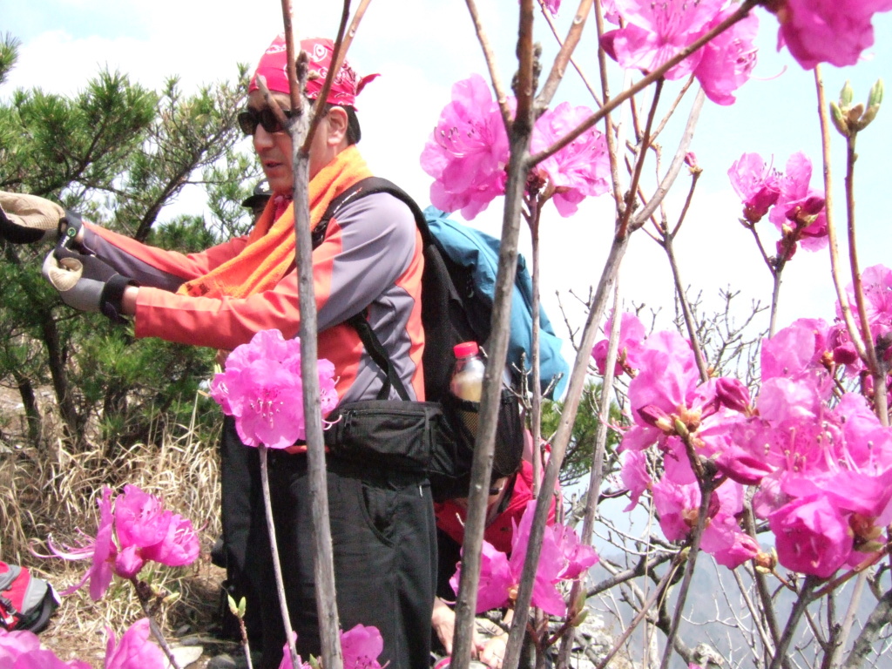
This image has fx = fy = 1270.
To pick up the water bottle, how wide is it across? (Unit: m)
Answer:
Roughly 0.06 m.
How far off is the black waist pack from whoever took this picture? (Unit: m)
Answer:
Roughly 2.30 m.
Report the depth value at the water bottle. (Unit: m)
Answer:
Roughly 2.46 m.
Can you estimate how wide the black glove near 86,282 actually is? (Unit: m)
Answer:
Roughly 0.11 m.
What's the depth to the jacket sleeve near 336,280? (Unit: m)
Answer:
Roughly 2.25 m.
